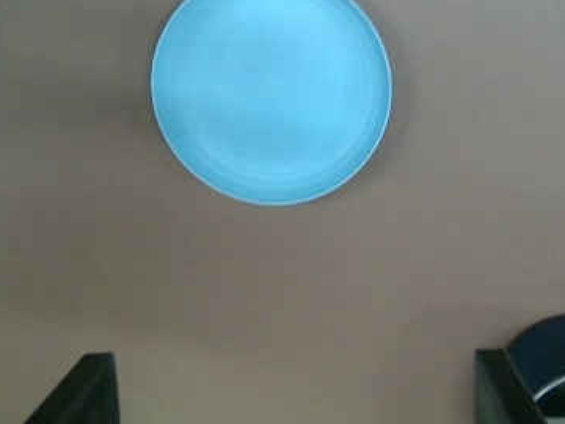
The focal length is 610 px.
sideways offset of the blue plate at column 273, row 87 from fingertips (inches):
left by 1.6
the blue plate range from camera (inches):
20.5
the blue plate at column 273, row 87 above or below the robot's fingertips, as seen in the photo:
above
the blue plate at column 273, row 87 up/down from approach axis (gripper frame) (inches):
up by 2.4
